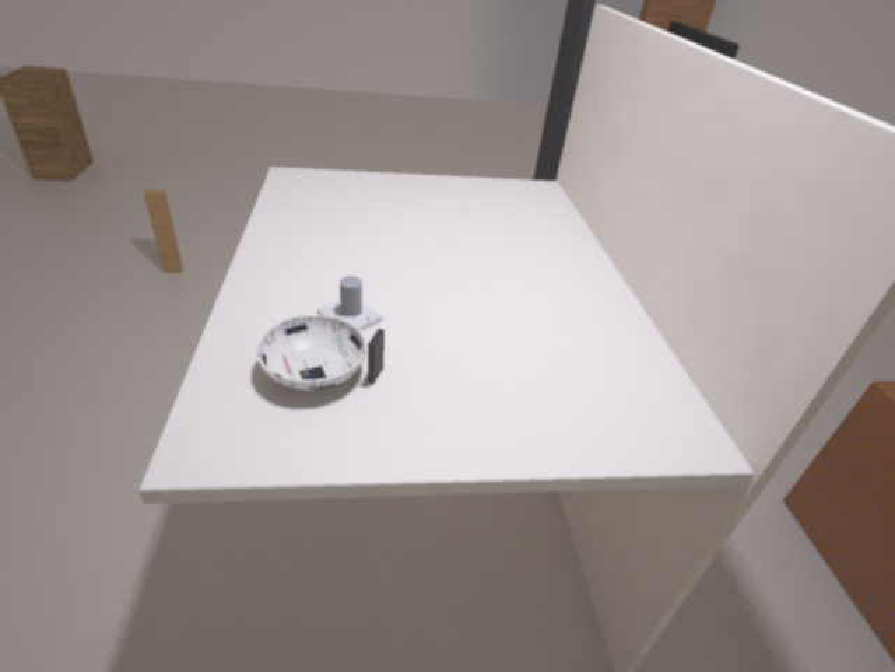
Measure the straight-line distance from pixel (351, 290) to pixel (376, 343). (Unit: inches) 6.4
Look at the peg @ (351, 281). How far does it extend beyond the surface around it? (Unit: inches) 2.5
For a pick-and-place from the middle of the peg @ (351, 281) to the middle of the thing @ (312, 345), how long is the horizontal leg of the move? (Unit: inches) 6.2
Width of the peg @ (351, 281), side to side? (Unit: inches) 1.6
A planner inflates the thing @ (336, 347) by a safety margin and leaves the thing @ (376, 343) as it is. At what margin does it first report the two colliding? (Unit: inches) 0.3
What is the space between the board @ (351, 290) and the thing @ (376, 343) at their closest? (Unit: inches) 3.6
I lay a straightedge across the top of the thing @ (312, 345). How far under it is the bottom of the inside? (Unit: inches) 1.6
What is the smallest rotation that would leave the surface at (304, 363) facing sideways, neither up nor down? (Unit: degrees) 90
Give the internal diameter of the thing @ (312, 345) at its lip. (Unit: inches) 6.3
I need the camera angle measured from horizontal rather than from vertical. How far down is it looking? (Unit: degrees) 37
